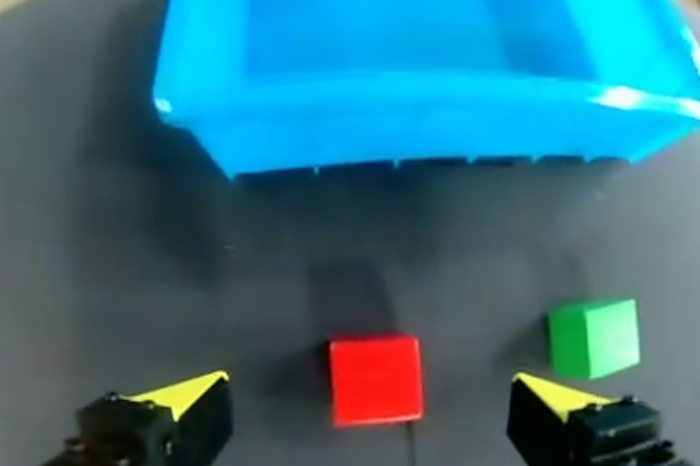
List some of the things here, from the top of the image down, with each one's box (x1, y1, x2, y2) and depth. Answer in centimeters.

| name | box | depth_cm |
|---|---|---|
| green cube | [547, 298, 639, 379] | 13.3 |
| red cube | [330, 335, 424, 427] | 12.4 |

